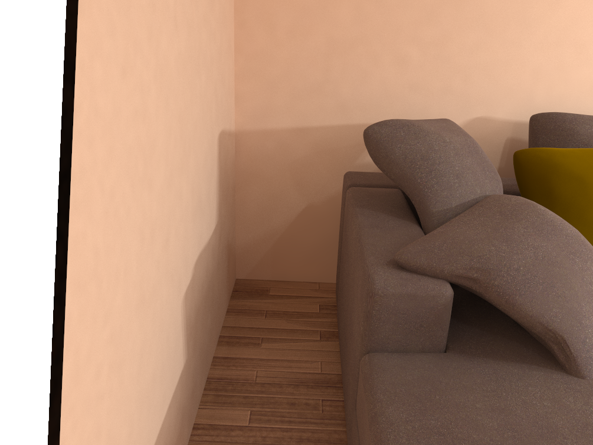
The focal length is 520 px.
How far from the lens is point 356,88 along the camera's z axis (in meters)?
2.72

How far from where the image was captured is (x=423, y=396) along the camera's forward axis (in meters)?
1.38

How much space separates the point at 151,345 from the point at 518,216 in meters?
1.24

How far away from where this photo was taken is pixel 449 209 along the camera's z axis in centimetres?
194

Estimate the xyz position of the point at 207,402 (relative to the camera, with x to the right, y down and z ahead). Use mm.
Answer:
(-362, 733, 2129)

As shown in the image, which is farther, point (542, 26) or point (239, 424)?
point (542, 26)

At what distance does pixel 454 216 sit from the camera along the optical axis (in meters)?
1.94

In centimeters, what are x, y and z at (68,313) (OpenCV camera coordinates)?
(-38, 15, 88)

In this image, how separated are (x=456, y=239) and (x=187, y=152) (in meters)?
0.91

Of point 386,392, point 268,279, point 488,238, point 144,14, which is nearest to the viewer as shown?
point 144,14

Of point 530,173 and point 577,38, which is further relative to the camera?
point 577,38

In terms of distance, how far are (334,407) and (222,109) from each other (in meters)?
1.38

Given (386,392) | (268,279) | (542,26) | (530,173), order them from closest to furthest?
(386,392) < (530,173) < (542,26) < (268,279)

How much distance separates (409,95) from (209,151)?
3.89 ft

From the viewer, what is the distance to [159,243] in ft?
4.65

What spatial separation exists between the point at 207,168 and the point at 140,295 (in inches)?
35.6

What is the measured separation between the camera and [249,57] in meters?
2.68

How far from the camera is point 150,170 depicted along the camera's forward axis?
1.31 meters

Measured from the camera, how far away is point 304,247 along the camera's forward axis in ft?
10.0

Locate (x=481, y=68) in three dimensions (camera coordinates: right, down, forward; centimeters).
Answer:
(94, -79, 267)

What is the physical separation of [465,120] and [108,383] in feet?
7.51

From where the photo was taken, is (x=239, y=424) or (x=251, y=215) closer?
(x=239, y=424)

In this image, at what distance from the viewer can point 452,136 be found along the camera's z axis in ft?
6.96
